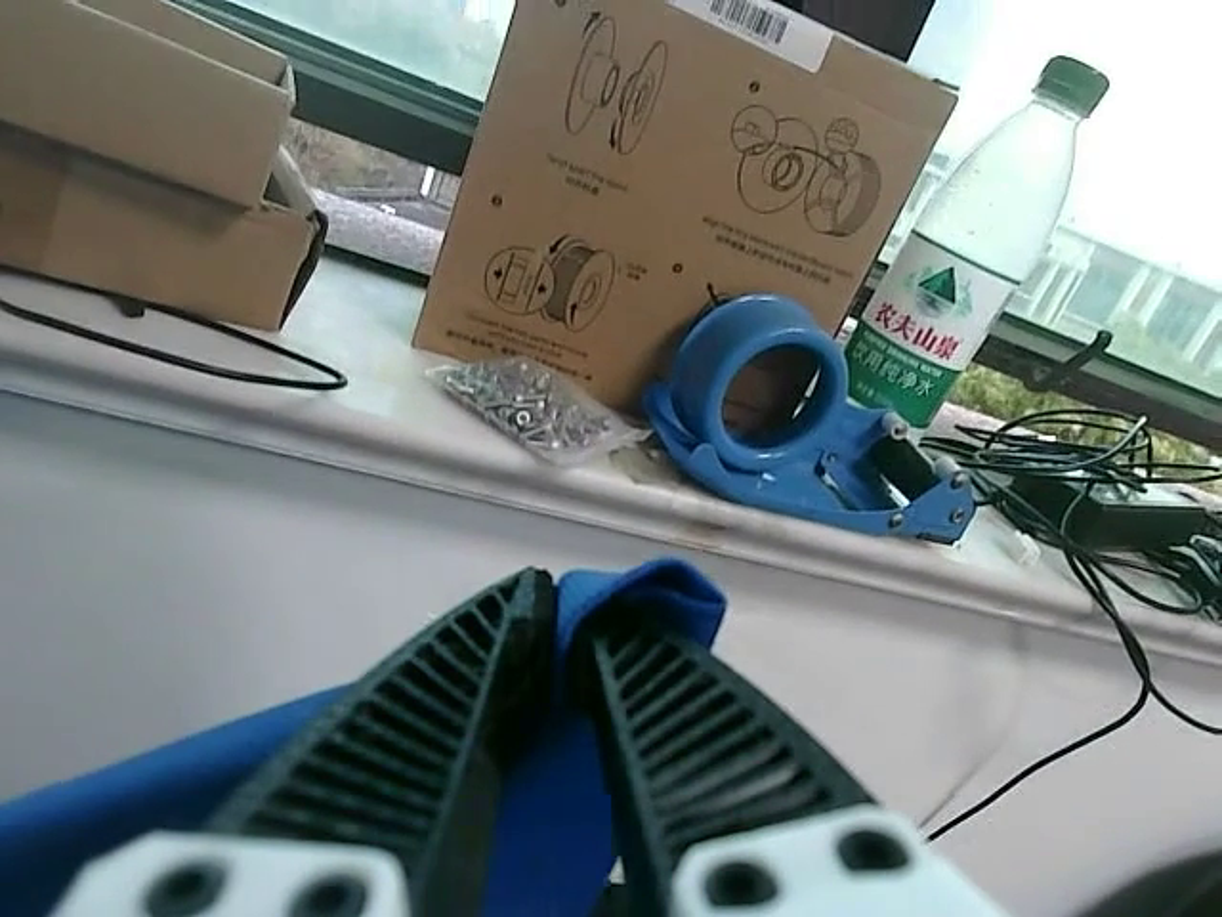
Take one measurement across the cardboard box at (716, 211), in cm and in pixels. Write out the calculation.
Physical size ≈ 18.2 cm
Opposite edges: (476, 138), (870, 259)
Apparent size = √((870 - 476)² + (259 - 138)²) = 412 px
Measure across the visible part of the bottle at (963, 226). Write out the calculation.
Physical size ≈ 5.8 cm
Opposite edges: (928, 203), (1028, 270)
Apparent size = √((1028 - 928)² + (270 - 203)²) = 120 px
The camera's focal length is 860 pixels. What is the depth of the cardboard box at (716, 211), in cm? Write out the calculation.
Distance from the camera = focal length × physical size / apparent size = 860 × 18.2 / 412 = 38.0 cm
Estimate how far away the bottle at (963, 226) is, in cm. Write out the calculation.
Distance from the camera = focal length × physical size / apparent size = 860 × 5.8 / 120 = 41.6 cm
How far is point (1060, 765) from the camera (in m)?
0.544
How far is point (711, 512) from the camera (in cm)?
38.6
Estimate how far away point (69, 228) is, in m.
0.327
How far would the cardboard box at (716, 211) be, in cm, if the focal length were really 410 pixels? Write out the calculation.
Distance from the camera = focal length × physical size / apparent size = 410 × 18.2 / 412 = 18.1 cm
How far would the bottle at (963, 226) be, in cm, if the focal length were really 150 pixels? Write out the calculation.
Distance from the camera = focal length × physical size / apparent size = 150 × 5.8 / 120 = 7.2 cm
